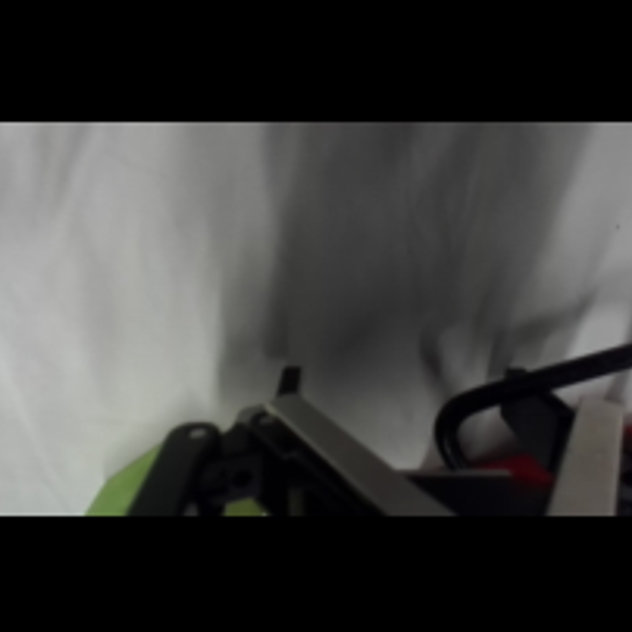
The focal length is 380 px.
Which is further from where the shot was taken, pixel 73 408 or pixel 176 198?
pixel 73 408

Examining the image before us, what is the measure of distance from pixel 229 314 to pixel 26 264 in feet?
0.251

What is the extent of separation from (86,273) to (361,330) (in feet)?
0.362

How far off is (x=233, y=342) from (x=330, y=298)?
4.5 cm

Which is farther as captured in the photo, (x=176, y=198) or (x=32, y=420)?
(x=32, y=420)

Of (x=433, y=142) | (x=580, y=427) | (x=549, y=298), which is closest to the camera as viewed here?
(x=580, y=427)

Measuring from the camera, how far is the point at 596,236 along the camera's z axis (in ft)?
0.496

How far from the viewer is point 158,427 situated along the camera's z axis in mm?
173

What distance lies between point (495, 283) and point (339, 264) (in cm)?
6.6

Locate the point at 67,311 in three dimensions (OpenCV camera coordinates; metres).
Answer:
(-0.098, -0.002, 0.153)

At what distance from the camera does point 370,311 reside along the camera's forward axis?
0.158 meters

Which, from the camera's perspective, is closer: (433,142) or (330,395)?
(433,142)

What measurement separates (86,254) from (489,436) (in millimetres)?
196

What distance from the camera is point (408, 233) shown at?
0.148 metres

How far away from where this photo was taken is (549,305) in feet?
0.528

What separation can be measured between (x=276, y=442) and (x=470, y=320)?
105 millimetres

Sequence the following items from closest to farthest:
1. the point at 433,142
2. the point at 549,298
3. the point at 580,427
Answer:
the point at 580,427, the point at 433,142, the point at 549,298

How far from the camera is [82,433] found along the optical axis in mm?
173

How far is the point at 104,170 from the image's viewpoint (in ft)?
0.445

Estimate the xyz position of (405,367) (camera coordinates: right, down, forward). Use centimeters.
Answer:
(4.0, 2.3, 16.9)

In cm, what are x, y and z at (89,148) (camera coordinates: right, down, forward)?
(-7.8, -5.7, 13.3)

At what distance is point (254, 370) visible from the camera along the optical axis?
16.5cm

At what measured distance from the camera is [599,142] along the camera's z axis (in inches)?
5.46
